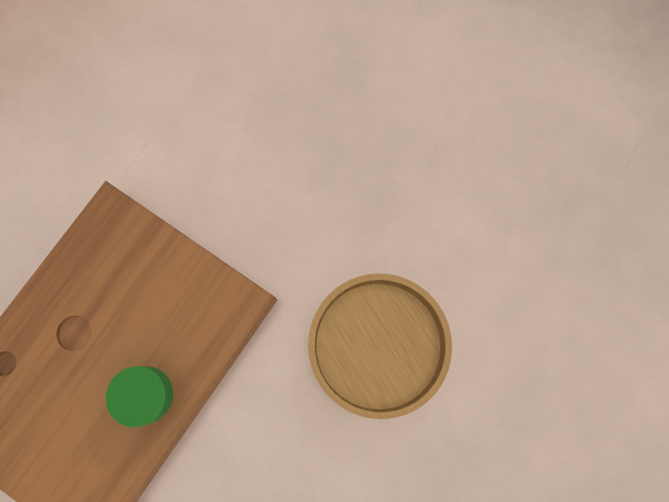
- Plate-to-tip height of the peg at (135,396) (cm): 1.4 centimeters
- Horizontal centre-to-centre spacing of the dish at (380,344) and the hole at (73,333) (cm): 13.3 centimeters
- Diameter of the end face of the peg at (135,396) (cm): 2.4 centimeters
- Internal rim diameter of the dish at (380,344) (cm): 5.7 centimeters
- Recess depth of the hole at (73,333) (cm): 0.3 centimeters
